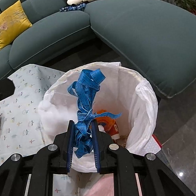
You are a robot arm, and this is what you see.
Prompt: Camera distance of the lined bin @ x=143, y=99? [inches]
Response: about 9.5 in

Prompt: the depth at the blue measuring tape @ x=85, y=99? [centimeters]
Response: about 11.8 cm

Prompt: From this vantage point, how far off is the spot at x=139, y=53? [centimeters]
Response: about 46.6 cm

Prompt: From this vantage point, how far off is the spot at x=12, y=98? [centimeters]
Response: about 35.6 cm

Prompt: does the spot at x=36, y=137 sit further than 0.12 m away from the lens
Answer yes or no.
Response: yes

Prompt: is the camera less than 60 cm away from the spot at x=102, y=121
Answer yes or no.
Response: yes

